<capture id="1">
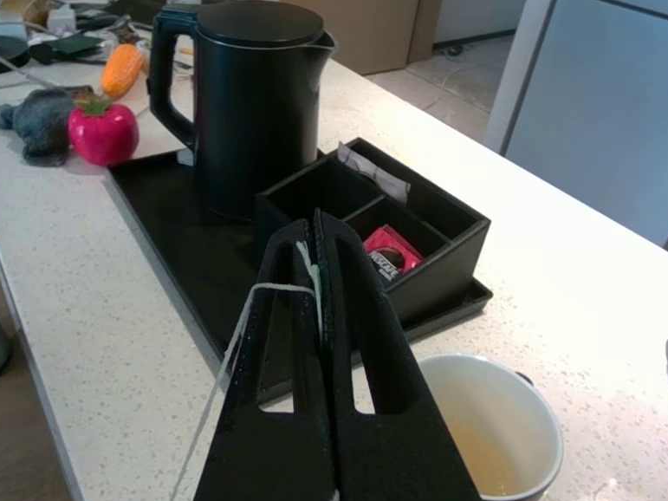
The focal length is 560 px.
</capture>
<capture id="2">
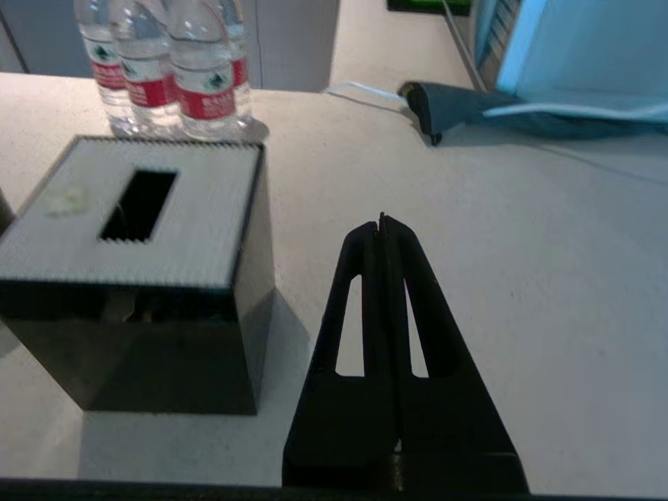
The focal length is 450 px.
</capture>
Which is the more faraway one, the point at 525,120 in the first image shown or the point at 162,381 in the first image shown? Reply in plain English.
From the camera's viewpoint, the farther of the point at 525,120 in the first image shown and the point at 162,381 in the first image shown is the point at 525,120 in the first image shown.
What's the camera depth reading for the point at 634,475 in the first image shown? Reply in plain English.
In camera coordinates, the point at 634,475 in the first image shown has a depth of 15.7 inches.
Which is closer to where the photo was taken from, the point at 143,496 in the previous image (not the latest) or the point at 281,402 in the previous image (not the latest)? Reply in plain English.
From the camera's viewpoint, the closer of the point at 143,496 in the previous image (not the latest) and the point at 281,402 in the previous image (not the latest) is the point at 143,496 in the previous image (not the latest).
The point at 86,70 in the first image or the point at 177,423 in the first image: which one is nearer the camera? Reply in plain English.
Of the two, the point at 86,70 in the first image and the point at 177,423 in the first image, the one nearest the camera is the point at 177,423 in the first image.
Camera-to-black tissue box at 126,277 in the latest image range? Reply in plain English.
The black tissue box at 126,277 in the latest image lies at roughly 8.7 inches from the camera.
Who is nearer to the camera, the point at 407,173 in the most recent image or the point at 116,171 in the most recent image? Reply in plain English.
Of the point at 407,173 in the most recent image and the point at 116,171 in the most recent image, the camera is closer to the point at 116,171 in the most recent image.
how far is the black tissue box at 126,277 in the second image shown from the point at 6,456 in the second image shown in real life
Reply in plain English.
A string stretched from the point at 6,456 in the second image shown to the black tissue box at 126,277 in the second image shown would measure 7.7 inches.
